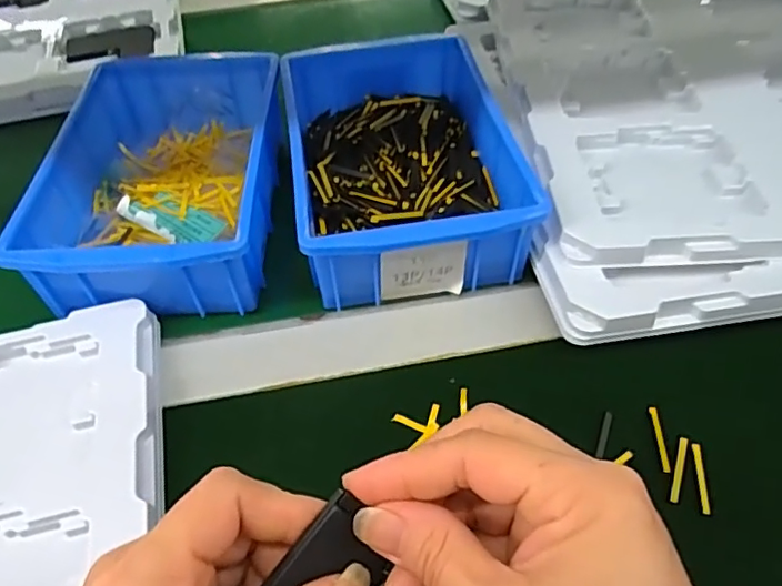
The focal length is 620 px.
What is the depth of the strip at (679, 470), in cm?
29.0
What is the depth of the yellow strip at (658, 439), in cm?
30.1
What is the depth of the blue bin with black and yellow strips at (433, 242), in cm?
40.3
